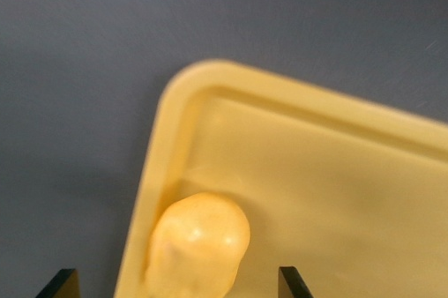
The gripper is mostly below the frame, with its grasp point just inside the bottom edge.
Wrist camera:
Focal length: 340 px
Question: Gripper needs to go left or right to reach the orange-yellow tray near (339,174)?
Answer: Going by the photo, right.

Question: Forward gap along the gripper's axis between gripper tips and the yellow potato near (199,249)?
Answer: Looks like 4.3 cm.

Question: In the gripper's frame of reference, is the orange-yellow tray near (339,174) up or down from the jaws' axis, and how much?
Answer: It's 4.6 cm up in the gripper's frame.

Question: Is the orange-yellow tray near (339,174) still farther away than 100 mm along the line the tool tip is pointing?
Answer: no

